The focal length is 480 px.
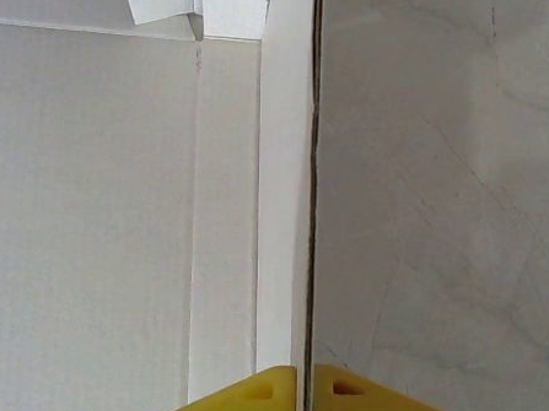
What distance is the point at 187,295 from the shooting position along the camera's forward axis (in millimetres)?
207

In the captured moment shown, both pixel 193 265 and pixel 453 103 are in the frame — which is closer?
pixel 193 265

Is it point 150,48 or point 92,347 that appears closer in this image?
point 92,347

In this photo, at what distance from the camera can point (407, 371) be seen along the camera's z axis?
21.6cm

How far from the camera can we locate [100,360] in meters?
0.20

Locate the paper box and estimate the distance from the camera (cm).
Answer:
[66, 225], 20.5 cm

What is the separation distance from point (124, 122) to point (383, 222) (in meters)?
0.13

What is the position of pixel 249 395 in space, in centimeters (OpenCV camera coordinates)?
(-0.4, 3.2, 7.9)

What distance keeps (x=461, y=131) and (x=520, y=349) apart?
110 mm

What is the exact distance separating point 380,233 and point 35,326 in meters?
0.15

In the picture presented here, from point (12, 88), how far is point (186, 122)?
7.4cm

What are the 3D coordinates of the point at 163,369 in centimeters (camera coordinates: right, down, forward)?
(-4.6, 6.9, 20.1)

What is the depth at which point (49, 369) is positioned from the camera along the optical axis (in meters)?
0.20

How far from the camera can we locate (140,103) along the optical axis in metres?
0.22

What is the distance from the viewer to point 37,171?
206mm

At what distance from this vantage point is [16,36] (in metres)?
0.21

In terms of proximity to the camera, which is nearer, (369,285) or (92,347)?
(92,347)

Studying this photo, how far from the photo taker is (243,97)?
8.85 inches
